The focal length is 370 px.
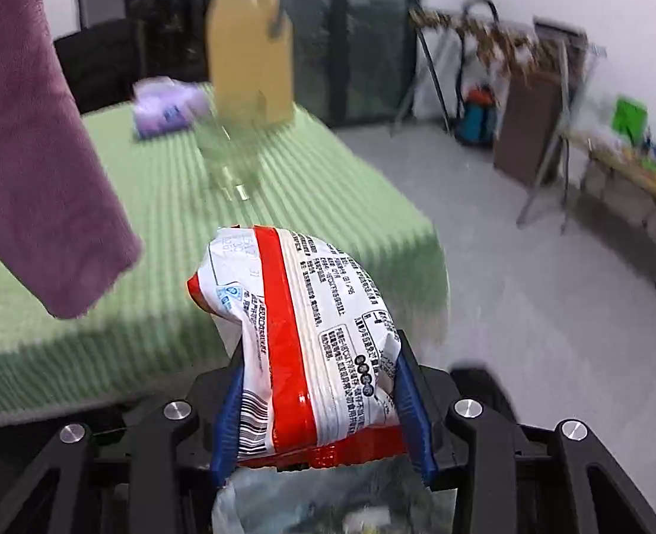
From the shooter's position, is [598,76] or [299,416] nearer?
[299,416]

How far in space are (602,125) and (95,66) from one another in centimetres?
243.8

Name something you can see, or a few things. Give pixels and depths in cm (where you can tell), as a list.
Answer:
- clear glass [232,151]
- purple tissue pack [166,106]: 52.8 cm
- green table [30,329]: 22.7 cm
- yellow bottle [252,50]: 46.6 cm

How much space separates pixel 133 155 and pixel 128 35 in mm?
941

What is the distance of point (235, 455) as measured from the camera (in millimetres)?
78

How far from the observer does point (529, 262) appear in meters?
1.449

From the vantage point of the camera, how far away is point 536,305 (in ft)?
4.119

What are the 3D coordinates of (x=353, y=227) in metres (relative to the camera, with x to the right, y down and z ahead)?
(0.024, -0.036, 0.339)

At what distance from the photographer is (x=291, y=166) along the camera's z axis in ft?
1.425

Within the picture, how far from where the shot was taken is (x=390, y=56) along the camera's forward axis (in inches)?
92.58

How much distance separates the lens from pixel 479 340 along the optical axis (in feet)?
3.759

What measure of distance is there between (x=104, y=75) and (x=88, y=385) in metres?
1.214

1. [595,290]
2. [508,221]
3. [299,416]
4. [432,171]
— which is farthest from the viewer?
[432,171]

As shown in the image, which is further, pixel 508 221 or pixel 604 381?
pixel 508 221

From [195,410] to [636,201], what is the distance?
85.68 inches

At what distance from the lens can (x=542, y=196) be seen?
188.1cm

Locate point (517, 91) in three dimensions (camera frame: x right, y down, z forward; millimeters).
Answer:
(1098, -991, 1724)

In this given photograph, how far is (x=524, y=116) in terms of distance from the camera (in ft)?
5.758
